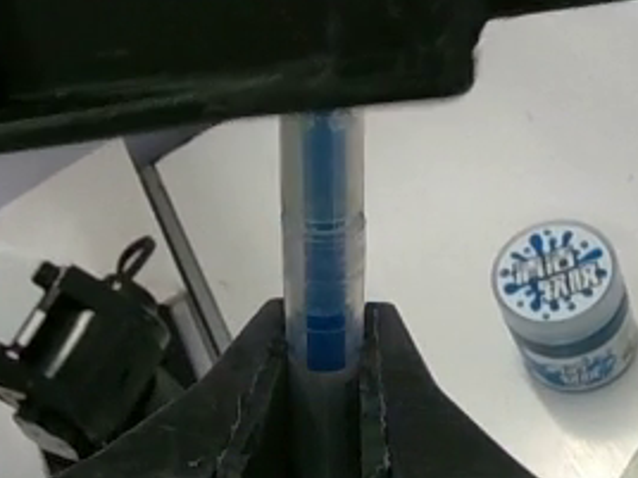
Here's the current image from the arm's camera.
Could you estimate how far pixel (532, 41) is from the camera?
(a) 201.0 cm (b) 115.0 cm (c) 65.9 cm (d) 37.7 cm
Answer: c
Order pixel (498, 457) and pixel (553, 129) by distance to the camera: which is closest?
(a) pixel (553, 129) (b) pixel (498, 457)
Answer: b
how far away is pixel (196, 360) from the camera in this shot
(a) 346.9 cm (b) 60.8 cm (c) 108.6 cm (d) 194.1 cm
Answer: b
Say the depth of pixel (251, 10).
(a) 4.3 cm (b) 8.8 cm (c) 1.0 cm (d) 2.1 cm
Answer: b
Of pixel (320, 236) and pixel (232, 205), which one is farther from the camera?
(a) pixel (232, 205) (b) pixel (320, 236)
Answer: a
Can you measure pixel (251, 10) to pixel (498, 457)?
(a) 4.7 cm (b) 2.4 cm
Answer: a
